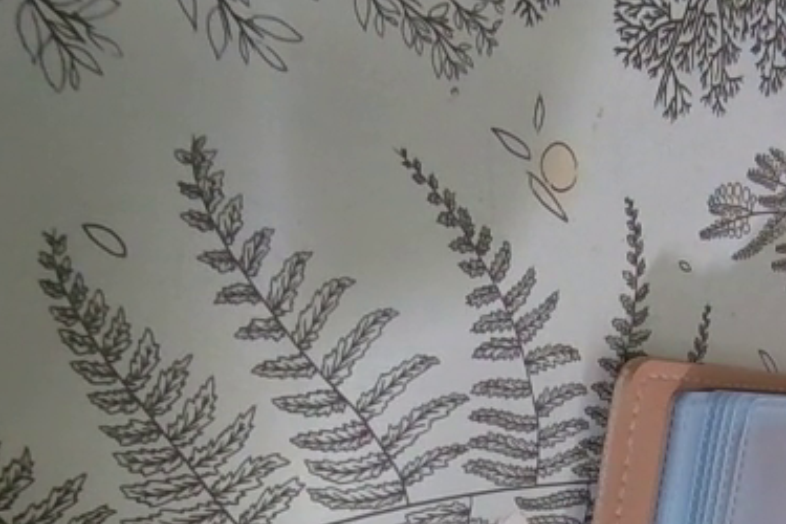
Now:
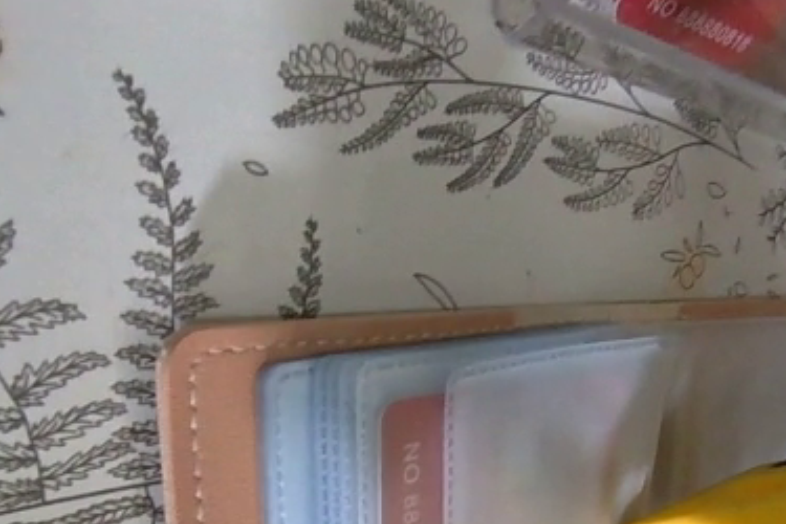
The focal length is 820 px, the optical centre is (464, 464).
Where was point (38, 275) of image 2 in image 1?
[563, 328]
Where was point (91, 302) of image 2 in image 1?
[585, 349]
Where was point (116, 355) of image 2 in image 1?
[591, 387]
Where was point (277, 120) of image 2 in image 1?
[701, 234]
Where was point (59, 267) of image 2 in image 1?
[575, 323]
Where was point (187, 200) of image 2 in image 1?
[646, 284]
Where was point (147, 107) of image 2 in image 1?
[637, 221]
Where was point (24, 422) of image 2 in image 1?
[537, 427]
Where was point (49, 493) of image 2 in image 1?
[539, 479]
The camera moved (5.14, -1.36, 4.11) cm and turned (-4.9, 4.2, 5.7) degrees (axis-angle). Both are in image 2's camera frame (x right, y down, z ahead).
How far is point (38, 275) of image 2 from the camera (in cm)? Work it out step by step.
In image 1: (563, 328)
Lens distortion: small
With the camera's turn undone = (563, 328) rotated by (4.9, -4.2, -5.7) degrees = (486, 249)
Shift in x = 486 - 38 = 448 px
Pixels from centre = 486 - 464 = 22 px
Depth = (focal length · move right - pixels from centre · move ahead) / shift = (820 · 5.14 - 22 · 4.11) / 448 = (4214.8 - 90.42) / 448 = 4124.38 / 448 = 9.2 cm
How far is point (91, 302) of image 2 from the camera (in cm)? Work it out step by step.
In image 1: (585, 349)
Lens distortion: small
With the camera's turn undone = (585, 349) rotated by (4.9, -4.2, -5.7) degrees = (510, 269)
Shift in x = 510 - 91 = 419 px
Pixels from centre = 510 - 464 = 46 px
Depth = (focal length · move right - pixels from centre · move ahead) / shift = (820 · 5.14 - 46 · 4.11) / 419 = (4214.8 - 189.06) / 419 = 4025.74 / 419 = 9.6 cm
